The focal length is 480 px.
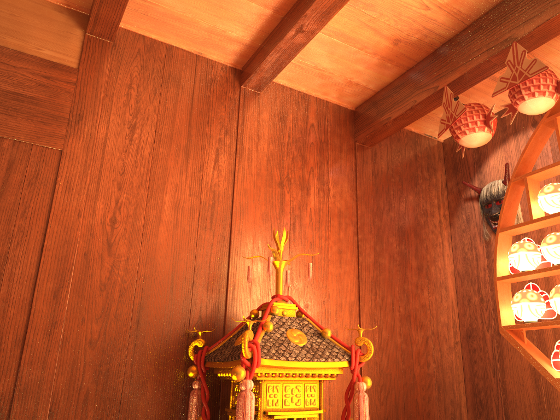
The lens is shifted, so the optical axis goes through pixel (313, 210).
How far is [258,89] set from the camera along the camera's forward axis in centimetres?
275

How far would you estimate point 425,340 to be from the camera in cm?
295

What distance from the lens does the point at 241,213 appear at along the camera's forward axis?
2497 millimetres

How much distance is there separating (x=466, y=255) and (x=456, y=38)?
4.65 ft

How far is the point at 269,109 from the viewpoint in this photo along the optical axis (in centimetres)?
280

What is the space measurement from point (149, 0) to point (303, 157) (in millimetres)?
1134

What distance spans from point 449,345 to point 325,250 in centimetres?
106

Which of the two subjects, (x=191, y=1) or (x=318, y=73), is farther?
(x=318, y=73)

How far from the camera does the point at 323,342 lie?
199 centimetres

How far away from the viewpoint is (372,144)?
3101mm

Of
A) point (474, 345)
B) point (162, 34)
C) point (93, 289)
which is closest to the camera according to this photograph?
point (93, 289)

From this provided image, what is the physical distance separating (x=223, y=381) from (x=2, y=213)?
3.83 feet

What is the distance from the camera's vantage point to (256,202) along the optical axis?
2.58 meters

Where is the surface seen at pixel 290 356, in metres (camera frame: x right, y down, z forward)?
(-0.09, 0.55, 1.83)

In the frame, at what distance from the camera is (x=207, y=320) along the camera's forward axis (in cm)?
225

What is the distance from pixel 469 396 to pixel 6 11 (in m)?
3.20

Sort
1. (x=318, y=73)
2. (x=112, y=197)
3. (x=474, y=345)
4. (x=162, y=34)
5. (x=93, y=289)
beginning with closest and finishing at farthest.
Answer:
(x=93, y=289), (x=112, y=197), (x=162, y=34), (x=318, y=73), (x=474, y=345)

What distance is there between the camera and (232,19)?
240cm

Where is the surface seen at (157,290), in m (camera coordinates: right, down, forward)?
(-0.70, 0.36, 2.17)

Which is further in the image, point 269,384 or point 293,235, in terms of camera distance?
point 293,235

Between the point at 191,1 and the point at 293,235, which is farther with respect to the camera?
the point at 293,235

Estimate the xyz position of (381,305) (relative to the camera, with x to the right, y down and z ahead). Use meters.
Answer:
(0.40, 0.56, 2.84)

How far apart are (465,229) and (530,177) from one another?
42.8 inches
